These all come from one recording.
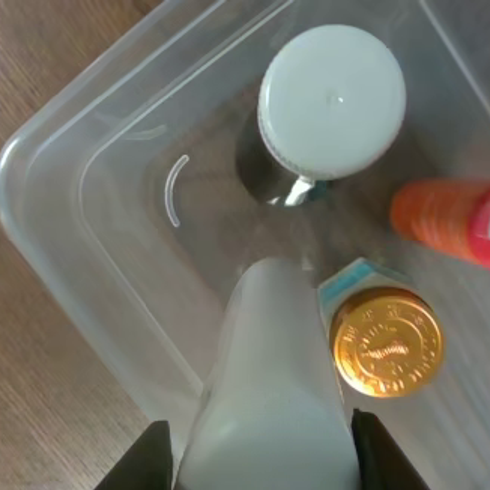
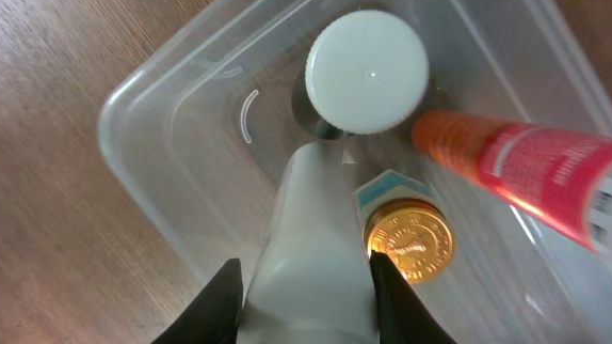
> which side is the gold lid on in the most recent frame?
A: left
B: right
B
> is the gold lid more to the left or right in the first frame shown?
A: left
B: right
B
